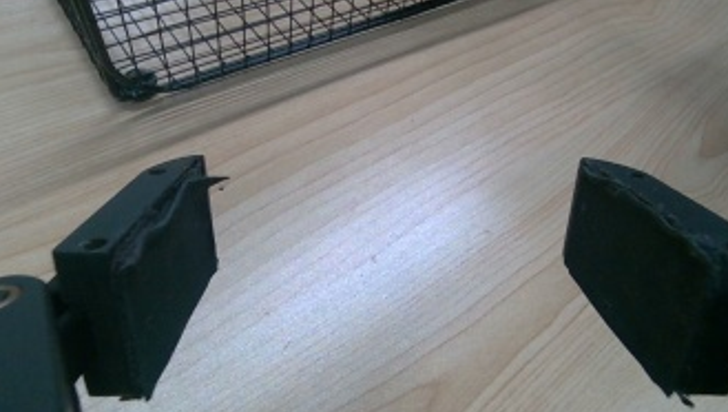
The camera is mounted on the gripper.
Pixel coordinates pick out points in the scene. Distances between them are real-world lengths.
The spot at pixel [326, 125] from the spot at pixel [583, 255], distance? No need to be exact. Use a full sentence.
The Euclidean distance from the spot at pixel [326, 125] to the spot at pixel [583, 255] measures 0.16m.
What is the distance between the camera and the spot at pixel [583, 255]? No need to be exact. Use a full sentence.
Judging by eye, the spot at pixel [583, 255] is 0.10m from the camera.
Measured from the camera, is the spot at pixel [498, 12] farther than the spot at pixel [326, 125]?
yes
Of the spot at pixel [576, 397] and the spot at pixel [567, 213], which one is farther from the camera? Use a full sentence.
Of the two, the spot at pixel [567, 213] and the spot at pixel [576, 397], the farther is the spot at pixel [567, 213].
